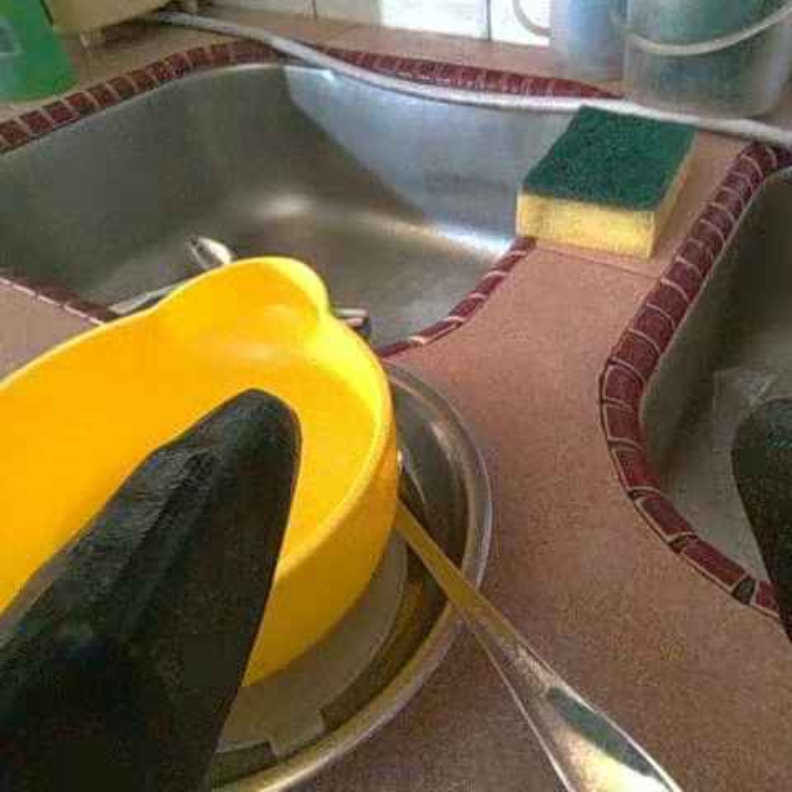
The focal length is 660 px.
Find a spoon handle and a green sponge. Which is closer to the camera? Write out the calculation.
Spoon handle: at (594, 754), depth ≈ 12.4 cm
Green sponge: at (604, 185), depth ≈ 30.4 cm
Comparison: 12.4 < 30.4
Answer: spoon handle
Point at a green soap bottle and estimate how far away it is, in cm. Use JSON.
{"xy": [10, 42], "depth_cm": 47.2}
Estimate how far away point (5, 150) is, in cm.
45.7
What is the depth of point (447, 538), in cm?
17.9
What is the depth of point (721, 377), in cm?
35.7
